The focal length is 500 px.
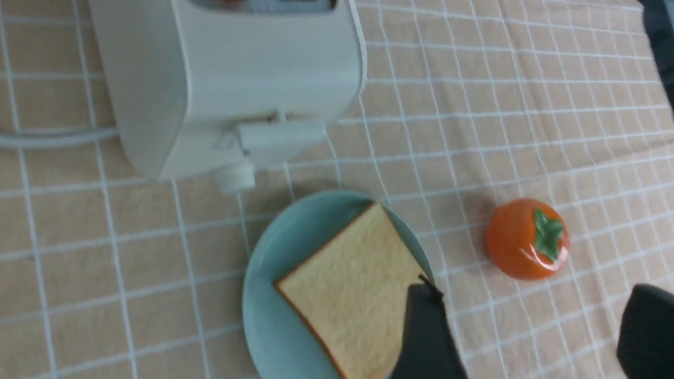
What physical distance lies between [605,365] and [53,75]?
615mm

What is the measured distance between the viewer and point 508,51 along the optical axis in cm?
60.5

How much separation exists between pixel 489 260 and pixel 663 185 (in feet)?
1.272

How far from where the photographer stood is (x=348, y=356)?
1.292 ft

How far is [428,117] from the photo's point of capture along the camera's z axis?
20.44 inches

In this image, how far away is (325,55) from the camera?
0.904 ft

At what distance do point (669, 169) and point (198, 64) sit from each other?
748mm

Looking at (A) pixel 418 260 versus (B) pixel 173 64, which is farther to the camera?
(A) pixel 418 260

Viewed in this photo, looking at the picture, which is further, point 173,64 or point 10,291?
point 10,291

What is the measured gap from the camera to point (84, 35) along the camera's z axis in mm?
375

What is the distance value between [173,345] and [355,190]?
0.643 ft

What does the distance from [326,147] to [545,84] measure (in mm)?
336

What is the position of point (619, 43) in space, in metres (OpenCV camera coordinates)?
(0.420, -0.217, 0.744)

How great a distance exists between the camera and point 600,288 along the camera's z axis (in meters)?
0.591

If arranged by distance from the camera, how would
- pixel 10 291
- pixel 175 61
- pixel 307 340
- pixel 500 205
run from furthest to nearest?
pixel 500 205
pixel 307 340
pixel 10 291
pixel 175 61

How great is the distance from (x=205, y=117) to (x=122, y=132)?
121 mm

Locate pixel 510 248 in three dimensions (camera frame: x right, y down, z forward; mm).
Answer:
(164, 56, 471)

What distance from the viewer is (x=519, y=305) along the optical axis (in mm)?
515

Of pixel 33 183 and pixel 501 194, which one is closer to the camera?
pixel 33 183

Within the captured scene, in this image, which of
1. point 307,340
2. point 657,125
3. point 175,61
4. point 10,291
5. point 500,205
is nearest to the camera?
point 175,61

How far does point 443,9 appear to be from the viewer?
564 mm

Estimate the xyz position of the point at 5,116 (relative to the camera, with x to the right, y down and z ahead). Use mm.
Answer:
(-222, -49, 338)

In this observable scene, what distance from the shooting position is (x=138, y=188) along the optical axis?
1.218ft
